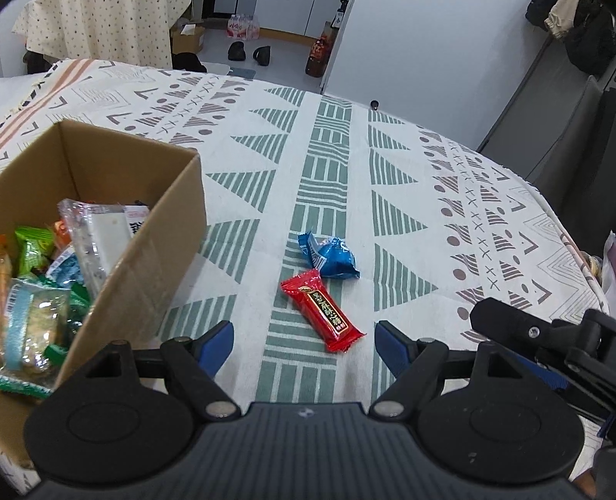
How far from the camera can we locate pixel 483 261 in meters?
0.307

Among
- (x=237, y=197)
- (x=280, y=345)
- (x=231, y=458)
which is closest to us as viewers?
(x=231, y=458)

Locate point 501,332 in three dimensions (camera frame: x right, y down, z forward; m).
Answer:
(0.089, 0.035, 0.104)

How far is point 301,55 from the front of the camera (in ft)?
5.782

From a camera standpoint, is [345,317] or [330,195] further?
[330,195]

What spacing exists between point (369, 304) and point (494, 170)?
42.0 centimetres

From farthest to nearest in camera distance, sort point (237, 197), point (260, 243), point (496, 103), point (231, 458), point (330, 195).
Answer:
point (496, 103), point (330, 195), point (237, 197), point (260, 243), point (231, 458)

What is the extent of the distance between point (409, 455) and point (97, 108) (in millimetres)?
549

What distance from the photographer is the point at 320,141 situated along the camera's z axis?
36.7cm

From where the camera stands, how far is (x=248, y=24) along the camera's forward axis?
172.6 centimetres

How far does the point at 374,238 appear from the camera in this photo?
0.284 metres

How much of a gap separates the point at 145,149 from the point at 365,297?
0.688ft

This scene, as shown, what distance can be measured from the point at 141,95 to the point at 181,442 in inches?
20.51

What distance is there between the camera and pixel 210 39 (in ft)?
5.750

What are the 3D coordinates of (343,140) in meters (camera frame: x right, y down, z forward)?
(0.055, -0.164, 0.380)

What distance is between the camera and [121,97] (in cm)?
36.0

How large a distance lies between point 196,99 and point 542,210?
0.636 m

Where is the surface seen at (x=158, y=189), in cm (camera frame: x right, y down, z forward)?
(-10.8, -4.9, 18.8)

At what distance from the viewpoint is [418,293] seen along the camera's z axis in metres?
0.258

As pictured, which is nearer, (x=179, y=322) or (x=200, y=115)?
(x=179, y=322)

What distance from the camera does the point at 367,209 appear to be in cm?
30.6

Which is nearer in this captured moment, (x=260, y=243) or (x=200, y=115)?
(x=260, y=243)

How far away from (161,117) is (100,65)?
337 mm
